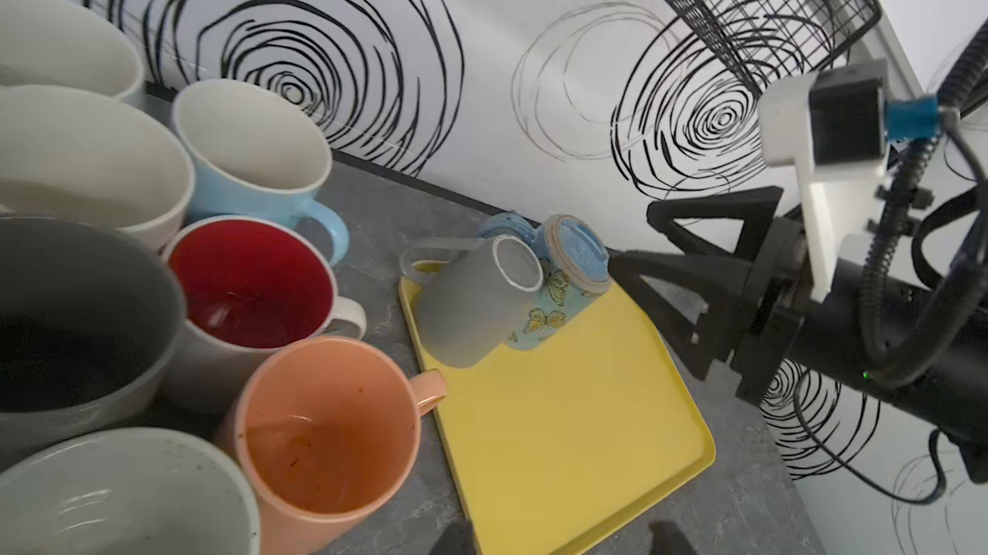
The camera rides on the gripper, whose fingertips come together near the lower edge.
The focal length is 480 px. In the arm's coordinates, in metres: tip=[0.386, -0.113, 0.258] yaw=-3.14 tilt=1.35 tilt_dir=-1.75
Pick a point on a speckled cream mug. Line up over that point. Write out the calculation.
Speckled cream mug: pixel (69, 545)
Going straight down, the gripper lands: below the image
Offset right in the image ≈ -0.090 m
Offset up in the image ≈ 0.046 m
Image right, in the arm's axes = (cos(yaw), sin(yaw)) = (cos(-3.14), sin(-3.14)) = (-1.000, -0.002)
Image up, in the arm's axes = (-sin(yaw), cos(yaw)) = (0.002, -1.000)
Move = offset right · image right + offset up · image up = -0.090 · (-1.000, -0.002) + 0.046 · (0.002, -1.000) = (0.090, -0.046) m
Target = tip + move = (0.386, -0.113) + (0.090, -0.046) = (0.476, -0.159) m
Length of the move = √(0.090² + (-0.046)²) = 0.101 m
Lined up before moving (within 0.02 m)? 0.101 ≥ 0.02, so no
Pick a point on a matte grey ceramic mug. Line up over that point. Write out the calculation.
Matte grey ceramic mug: pixel (468, 308)
Going straight down, the gripper lands: below the image
Offset right in the image ≈ 0.057 m
Offset up in the image ≈ 0.226 m
Image right, in the arm's axes = (cos(yaw), sin(yaw)) = (cos(-3.14), sin(-3.14)) = (-1.000, -0.002)
Image up, in the arm's axes = (-sin(yaw), cos(yaw)) = (0.002, -1.000)
Move = offset right · image right + offset up · image up = 0.057 · (-1.000, -0.002) + 0.226 · (0.002, -1.000) = (-0.057, -0.226) m
Target = tip + move = (0.386, -0.113) + (-0.057, -0.226) = (0.329, -0.339) m
Length of the move = √((-0.057)² + (-0.226)²) = 0.233 m
Lined up before moving (within 0.02 m)? 0.233 ≥ 0.02, so no
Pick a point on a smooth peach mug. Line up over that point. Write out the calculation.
Smooth peach mug: pixel (328, 426)
Going straight down, the gripper lands: below the image
Offset right in the image ≈ -0.003 m
Offset up in the image ≈ 0.129 m
Image right, in the arm's axes = (cos(yaw), sin(yaw)) = (cos(-3.14), sin(-3.14)) = (-1.000, -0.002)
Image up, in the arm's axes = (-sin(yaw), cos(yaw)) = (0.002, -1.000)
Move = offset right · image right + offset up · image up = -0.003 · (-1.000, -0.002) + 0.129 · (0.002, -1.000) = (0.003, -0.129) m
Target = tip + move = (0.386, -0.113) + (0.003, -0.129) = (0.389, -0.242) m
Length of the move = √(0.003² + (-0.129)²) = 0.129 m
Lined up before moving (within 0.02 m)? 0.129 ≥ 0.02, so no
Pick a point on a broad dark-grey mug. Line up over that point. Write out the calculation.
Broad dark-grey mug: pixel (10, 308)
Going straight down, the gripper lands: below the image
Offset right in the image ≈ -0.149 m
Offset up in the image ≈ 0.102 m
Image right, in the arm's axes = (cos(yaw), sin(yaw)) = (cos(-3.14), sin(-3.14)) = (-1.000, -0.002)
Image up, in the arm's axes = (-sin(yaw), cos(yaw)) = (0.002, -1.000)
Move = offset right · image right + offset up · image up = -0.149 · (-1.000, -0.002) + 0.102 · (0.002, -1.000) = (0.149, -0.102) m
Target = tip + move = (0.386, -0.113) + (0.149, -0.102) = (0.535, -0.215) m
Length of the move = √(0.149² + (-0.102)²) = 0.181 m
Lined up before moving (within 0.02 m)? 0.181 ≥ 0.02, so no
